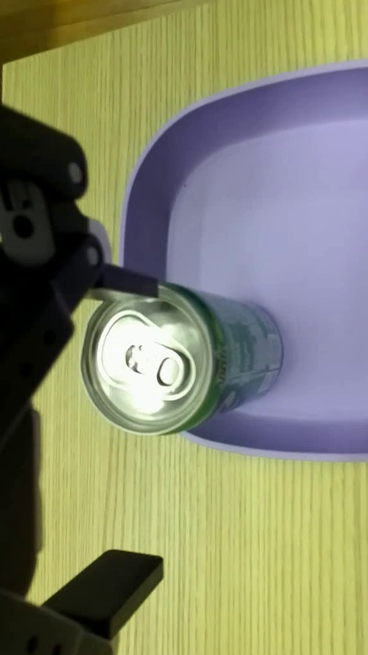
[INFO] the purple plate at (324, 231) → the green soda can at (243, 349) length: 95 mm.
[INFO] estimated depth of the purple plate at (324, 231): 245 mm.
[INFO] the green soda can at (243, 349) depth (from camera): 189 mm.
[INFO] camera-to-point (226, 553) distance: 263 mm.
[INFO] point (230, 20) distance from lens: 277 mm.
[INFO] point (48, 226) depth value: 104 mm.
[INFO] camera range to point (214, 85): 279 mm.
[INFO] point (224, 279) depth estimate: 267 mm.
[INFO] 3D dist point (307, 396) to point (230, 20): 220 mm.
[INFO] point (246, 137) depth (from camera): 263 mm.
